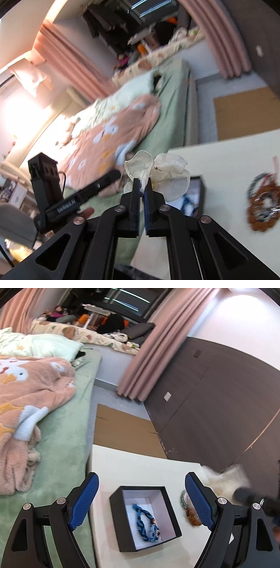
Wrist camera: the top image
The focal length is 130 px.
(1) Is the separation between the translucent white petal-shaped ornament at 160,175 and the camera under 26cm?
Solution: Yes
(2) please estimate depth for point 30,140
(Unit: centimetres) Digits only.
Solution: 149.1
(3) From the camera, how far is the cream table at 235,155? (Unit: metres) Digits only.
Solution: 0.260
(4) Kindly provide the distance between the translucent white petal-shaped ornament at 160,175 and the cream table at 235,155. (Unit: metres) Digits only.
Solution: 0.247
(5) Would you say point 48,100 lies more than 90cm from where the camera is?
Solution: Yes
